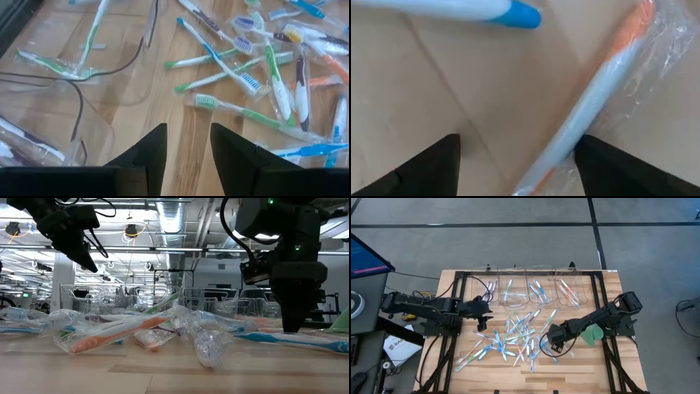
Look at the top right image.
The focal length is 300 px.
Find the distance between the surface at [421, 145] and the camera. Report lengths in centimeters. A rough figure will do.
9cm
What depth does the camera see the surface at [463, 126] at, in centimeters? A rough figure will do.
9cm
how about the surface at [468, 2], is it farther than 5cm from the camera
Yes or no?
yes
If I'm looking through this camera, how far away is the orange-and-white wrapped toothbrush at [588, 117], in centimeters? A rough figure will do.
10cm
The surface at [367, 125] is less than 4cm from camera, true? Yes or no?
no
